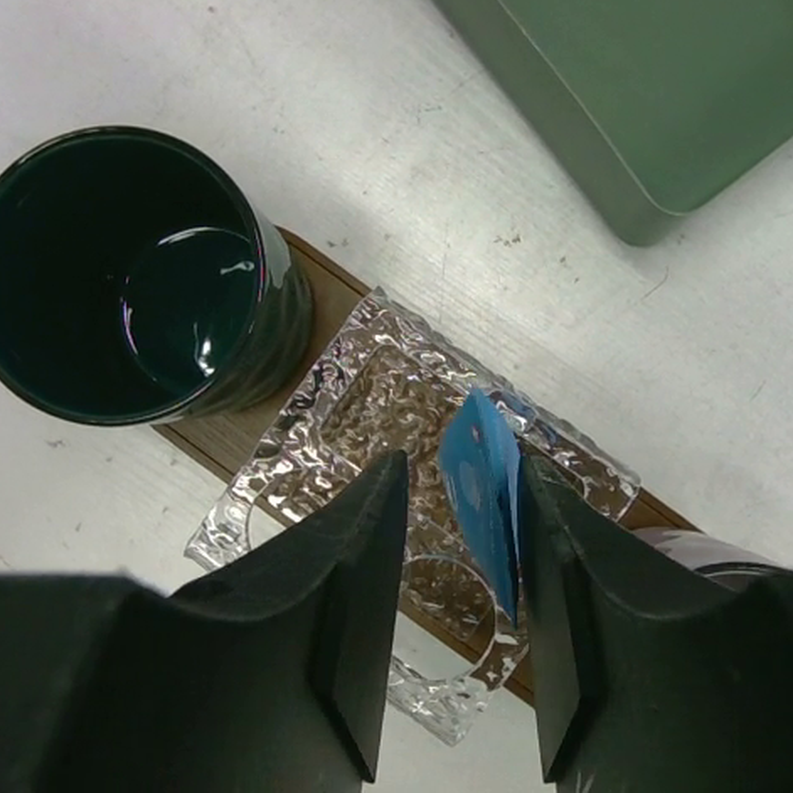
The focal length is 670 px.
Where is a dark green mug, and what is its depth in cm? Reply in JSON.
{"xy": [130, 295], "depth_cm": 26.8}
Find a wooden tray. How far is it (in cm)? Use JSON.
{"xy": [219, 443], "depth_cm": 27.5}
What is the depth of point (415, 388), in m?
0.195
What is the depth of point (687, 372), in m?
0.308
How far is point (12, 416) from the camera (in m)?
0.298
